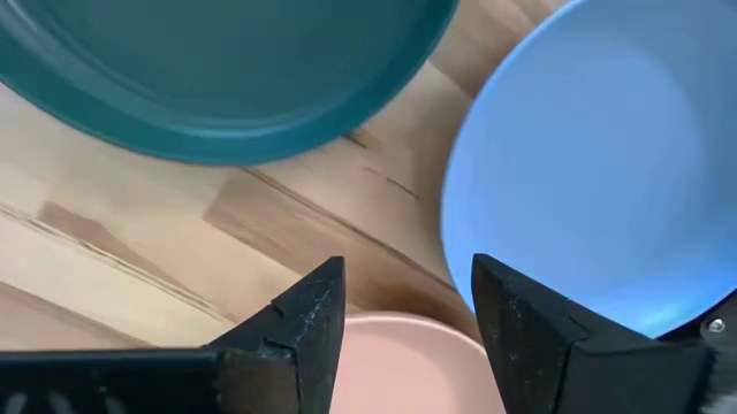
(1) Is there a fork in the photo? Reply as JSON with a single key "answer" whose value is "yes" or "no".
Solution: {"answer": "no"}
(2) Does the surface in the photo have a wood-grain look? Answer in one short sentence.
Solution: Yes, the surface has a wood-grain look.
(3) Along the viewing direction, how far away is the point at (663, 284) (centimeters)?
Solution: 22.9
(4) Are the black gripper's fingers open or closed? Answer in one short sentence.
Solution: The gripper's fingers are open.
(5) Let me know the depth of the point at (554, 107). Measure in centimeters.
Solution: 18.7
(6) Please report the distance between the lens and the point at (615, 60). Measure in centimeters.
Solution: 18.1
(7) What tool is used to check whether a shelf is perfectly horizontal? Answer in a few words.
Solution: A spirit level
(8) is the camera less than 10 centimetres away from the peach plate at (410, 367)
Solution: no
